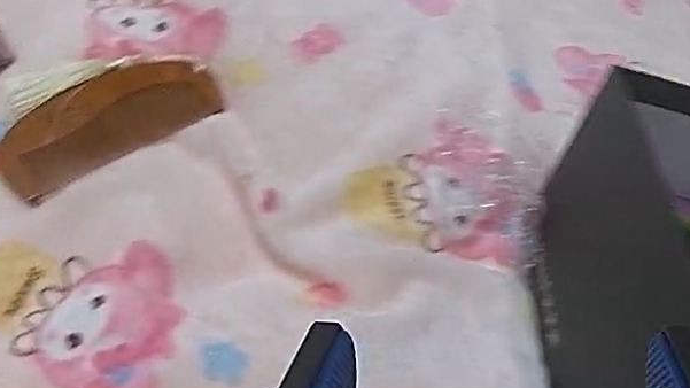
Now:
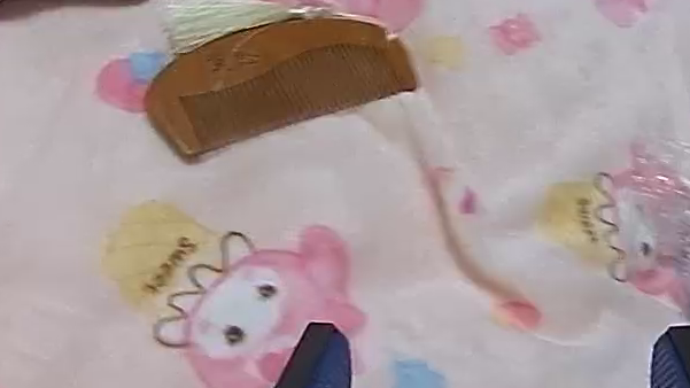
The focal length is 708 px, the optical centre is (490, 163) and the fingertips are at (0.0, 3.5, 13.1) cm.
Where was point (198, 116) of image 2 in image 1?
[36, 167]
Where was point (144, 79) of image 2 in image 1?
out of view
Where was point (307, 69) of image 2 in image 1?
[125, 111]
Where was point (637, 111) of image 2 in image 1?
[447, 92]
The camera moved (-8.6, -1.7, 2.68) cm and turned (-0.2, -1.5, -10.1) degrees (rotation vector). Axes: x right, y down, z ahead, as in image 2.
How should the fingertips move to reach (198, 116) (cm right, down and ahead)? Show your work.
Match in image 1: (36, 167)
Lens distortion: too large to triangulate
Depth ~ 25.3 cm
Right of the camera ~ -11.1 cm
Down from the camera ~ -1.8 cm
From the fingertips = (right, down, depth) - fingertips = (-11.1, -1.8, 25.3) - (0.0, 3.5, 13.1) = (-11.1, -5.3, 12.2) cm
Would closing now pinch that exact spot? no
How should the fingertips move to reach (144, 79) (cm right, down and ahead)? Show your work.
Match in image 1: out of view, so can't triangulate
Depth ~ 25.4 cm
Right of the camera ~ -13.7 cm
Down from the camera ~ -3.3 cm
From the fingertips = (right, down, depth) - fingertips = (-13.7, -3.3, 25.4) - (0.0, 3.5, 13.1) = (-13.7, -6.8, 12.3) cm
Would closing now pinch that exact spot? no
